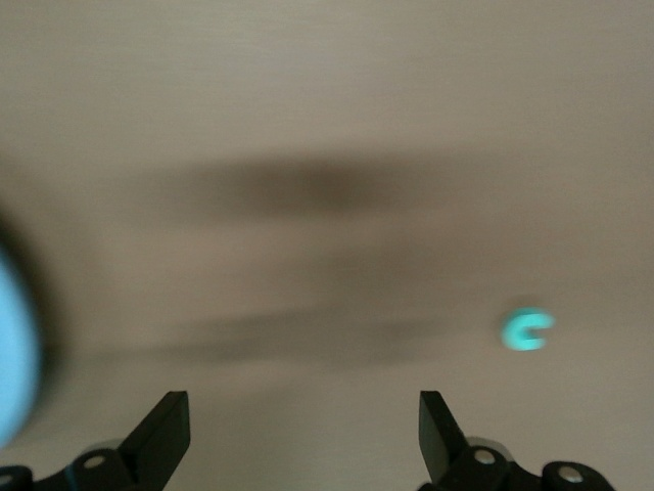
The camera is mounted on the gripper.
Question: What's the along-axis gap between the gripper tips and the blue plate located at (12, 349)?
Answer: 31 millimetres forward.

